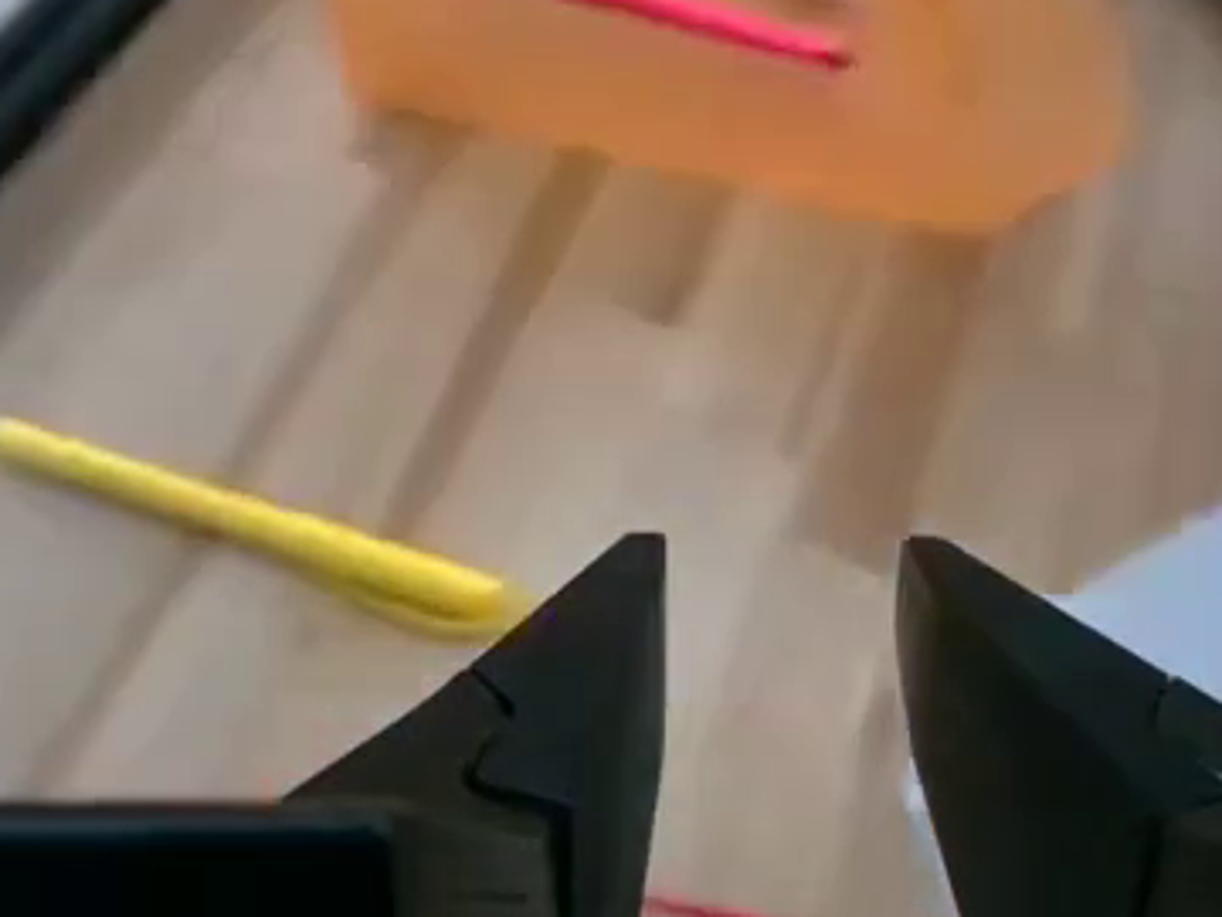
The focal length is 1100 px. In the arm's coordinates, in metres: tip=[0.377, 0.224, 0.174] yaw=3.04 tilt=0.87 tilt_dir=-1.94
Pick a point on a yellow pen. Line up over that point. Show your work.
Yellow pen: at (252, 528)
Spot straight below the gripper: (520, 817)
Offset right in the image ≈ -0.073 m
Offset up in the image ≈ 0.065 m
Image right, in the arm's axes = (cos(yaw), sin(yaw)) = (cos(3.04), sin(3.04)) = (-0.995, 0.101)
Image up, in the arm's axes = (-sin(yaw), cos(yaw)) = (-0.101, -0.995)
Move = offset right × image right + offset up × image up = -0.073 × (-0.995, 0.101) + 0.065 × (-0.101, -0.995) = (0.066, -0.072) m
Goal = tip + move = (0.377, 0.224) + (0.066, -0.072) = (0.443, 0.152) m
Distance to move = √(0.066² + (-0.072)²) = 0.098 m
Lined up to begin with (within 0.02 m)? 0.098 ≥ 0.02, so no
